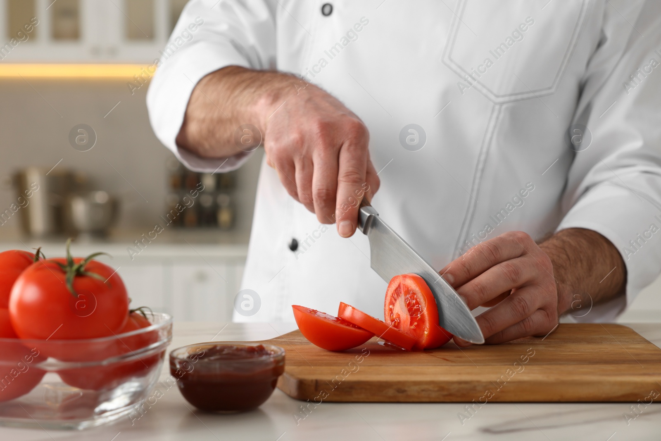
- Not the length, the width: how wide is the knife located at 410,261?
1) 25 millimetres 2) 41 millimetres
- 2)
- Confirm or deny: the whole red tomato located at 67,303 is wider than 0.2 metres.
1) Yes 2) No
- 2)
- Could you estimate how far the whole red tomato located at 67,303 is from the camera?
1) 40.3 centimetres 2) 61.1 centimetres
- 2)
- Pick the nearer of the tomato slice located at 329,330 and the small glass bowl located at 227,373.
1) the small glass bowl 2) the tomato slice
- 1)
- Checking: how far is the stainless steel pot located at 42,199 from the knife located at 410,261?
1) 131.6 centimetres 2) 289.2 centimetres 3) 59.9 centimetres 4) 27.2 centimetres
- 1)
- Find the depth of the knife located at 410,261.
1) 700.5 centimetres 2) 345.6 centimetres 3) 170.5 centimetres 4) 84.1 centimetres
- 4)
